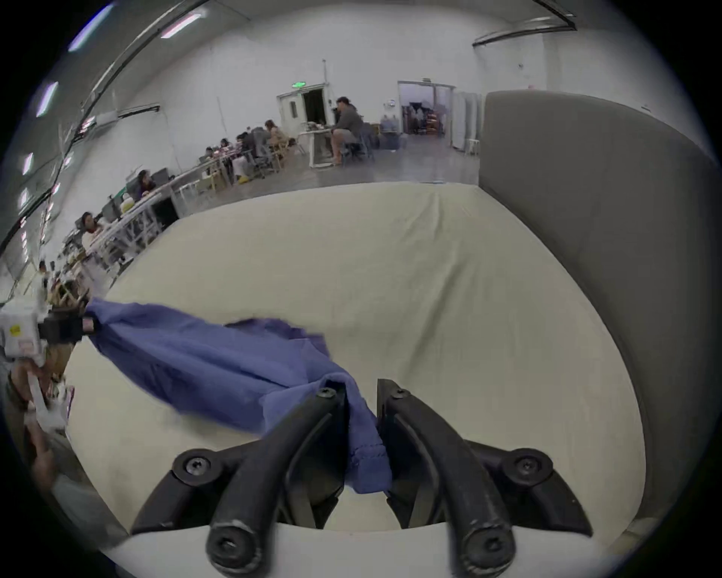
Between the spot at pixel (188, 387) and the spot at pixel (401, 112), which is further from where the shot was taken?
Answer: The spot at pixel (401, 112) is deeper.
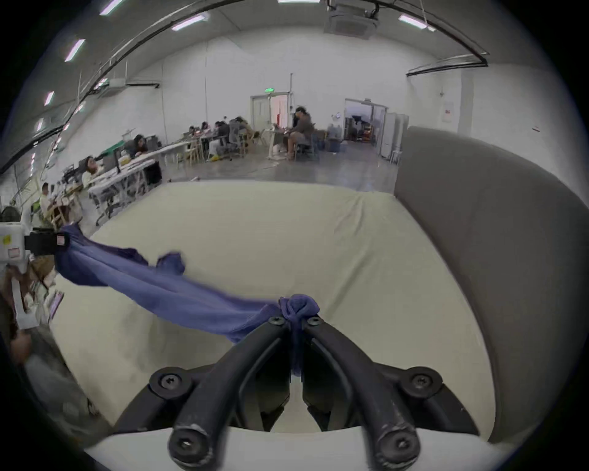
Between the spot at pixel (437, 291) and the spot at pixel (183, 107), which is further from where the shot was taken?
Answer: The spot at pixel (183, 107) is deeper.
